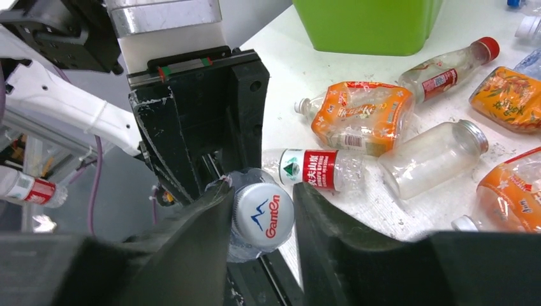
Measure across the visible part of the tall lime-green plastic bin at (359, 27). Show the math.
Actual span ~ 23.4 cm
Opposite edges: (305, 27), (432, 27)
Span in the image = 432 - 305 = 127 px
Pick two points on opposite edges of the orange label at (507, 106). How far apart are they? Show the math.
Actual span ~ 6.9 cm
Opposite edges: (500, 124), (521, 74)
Span in the image = sqrt((521 - 500)**2 + (124 - 74)**2) = 54 px
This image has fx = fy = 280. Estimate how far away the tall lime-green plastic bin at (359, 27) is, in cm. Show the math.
Distance = focal length * actual span / span in the image = 280 * 23.4 / 127 = 51.6 cm
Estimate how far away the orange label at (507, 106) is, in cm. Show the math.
Distance = focal length * actual span / span in the image = 280 * 6.9 / 54 = 35.8 cm
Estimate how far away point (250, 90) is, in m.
0.16
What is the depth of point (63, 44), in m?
0.21
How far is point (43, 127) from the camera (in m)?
0.67
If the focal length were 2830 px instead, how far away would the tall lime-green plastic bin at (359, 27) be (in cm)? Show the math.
Distance = focal length * actual span / span in the image = 2830 * 23.4 / 127 = 521.4 cm
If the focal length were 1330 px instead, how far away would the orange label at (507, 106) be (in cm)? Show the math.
Distance = focal length * actual span / span in the image = 1330 * 6.9 / 54 = 169.9 cm
